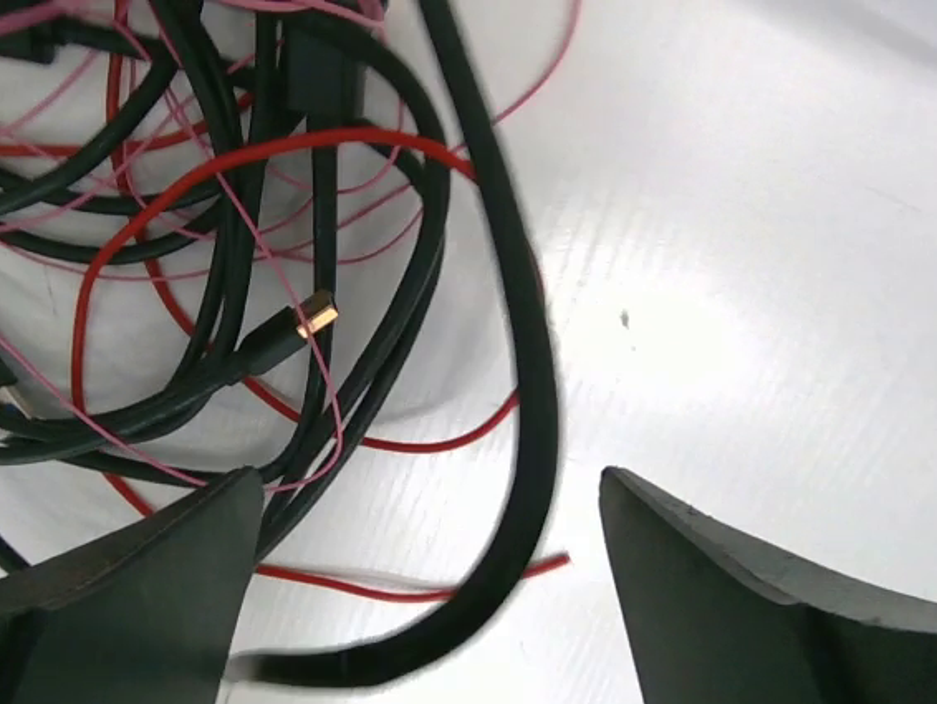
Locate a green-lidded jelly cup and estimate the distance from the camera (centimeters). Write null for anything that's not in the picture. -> null
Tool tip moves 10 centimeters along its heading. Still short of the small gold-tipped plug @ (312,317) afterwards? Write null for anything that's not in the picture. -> no
